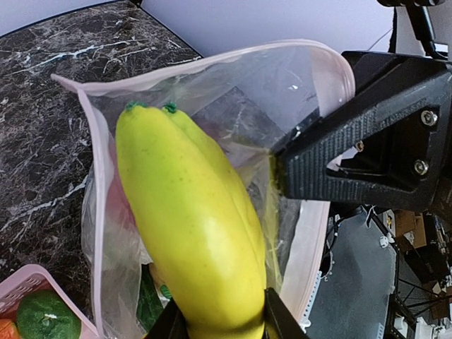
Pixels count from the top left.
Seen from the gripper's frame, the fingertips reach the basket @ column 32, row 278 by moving 18 cm to the left, 7 cm down and 5 cm forward.
